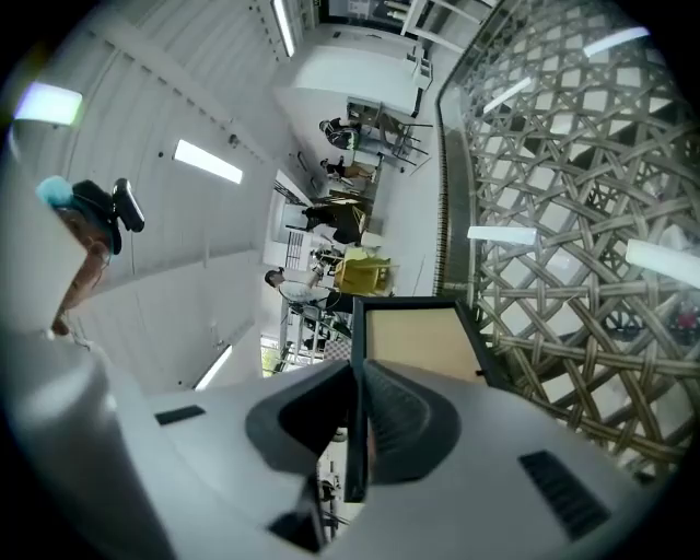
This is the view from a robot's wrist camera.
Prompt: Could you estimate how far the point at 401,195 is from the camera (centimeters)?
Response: 248.0 cm.

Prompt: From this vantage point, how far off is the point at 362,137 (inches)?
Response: Somewhere near 85.2 in.

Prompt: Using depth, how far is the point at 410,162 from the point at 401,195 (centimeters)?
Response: Approximately 55.5 cm.

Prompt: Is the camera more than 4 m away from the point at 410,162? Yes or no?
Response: No

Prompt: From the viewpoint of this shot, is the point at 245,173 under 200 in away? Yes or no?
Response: Yes

